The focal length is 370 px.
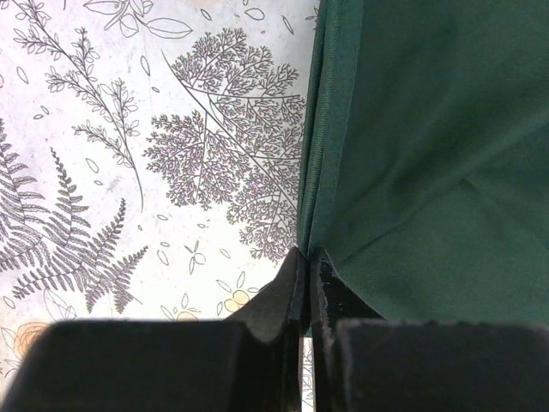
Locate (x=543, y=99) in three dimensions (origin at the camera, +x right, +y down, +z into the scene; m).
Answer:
(0.115, -0.045, 0.147)

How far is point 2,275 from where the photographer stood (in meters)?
0.23

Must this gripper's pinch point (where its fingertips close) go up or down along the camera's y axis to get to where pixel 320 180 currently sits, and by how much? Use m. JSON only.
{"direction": "up", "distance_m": 0.030}

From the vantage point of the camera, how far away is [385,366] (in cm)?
3.0

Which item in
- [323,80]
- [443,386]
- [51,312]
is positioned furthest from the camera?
[51,312]

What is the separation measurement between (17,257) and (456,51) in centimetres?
25.4

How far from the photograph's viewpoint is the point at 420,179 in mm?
165

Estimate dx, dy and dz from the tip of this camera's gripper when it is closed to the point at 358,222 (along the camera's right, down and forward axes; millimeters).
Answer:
(26, -12, 27)

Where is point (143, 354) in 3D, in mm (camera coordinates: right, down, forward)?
(-11, 13, 33)

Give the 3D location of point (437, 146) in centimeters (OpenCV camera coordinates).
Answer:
(7.3, -2.7, 16.1)

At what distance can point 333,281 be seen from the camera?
0.338ft

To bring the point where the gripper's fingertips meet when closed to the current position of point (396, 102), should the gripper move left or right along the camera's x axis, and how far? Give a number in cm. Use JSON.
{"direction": "right", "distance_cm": 4.0}

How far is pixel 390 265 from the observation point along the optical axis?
182 mm

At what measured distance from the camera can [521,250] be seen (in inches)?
6.66

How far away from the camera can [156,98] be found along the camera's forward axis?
184 mm

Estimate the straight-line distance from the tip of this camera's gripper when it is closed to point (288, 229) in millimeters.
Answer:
46

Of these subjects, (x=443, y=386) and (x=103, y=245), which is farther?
(x=103, y=245)

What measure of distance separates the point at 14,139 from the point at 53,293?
8.9 cm

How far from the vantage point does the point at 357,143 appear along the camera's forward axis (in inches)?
6.45

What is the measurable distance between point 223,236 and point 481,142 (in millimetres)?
134

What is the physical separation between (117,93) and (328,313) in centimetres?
15.8

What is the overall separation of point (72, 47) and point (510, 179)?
0.21m

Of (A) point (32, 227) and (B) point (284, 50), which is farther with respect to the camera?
(A) point (32, 227)

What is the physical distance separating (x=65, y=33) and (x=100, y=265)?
0.393ft

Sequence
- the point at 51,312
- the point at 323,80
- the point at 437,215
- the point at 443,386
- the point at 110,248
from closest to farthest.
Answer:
the point at 443,386, the point at 323,80, the point at 437,215, the point at 110,248, the point at 51,312

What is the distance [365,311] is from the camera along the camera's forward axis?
82mm
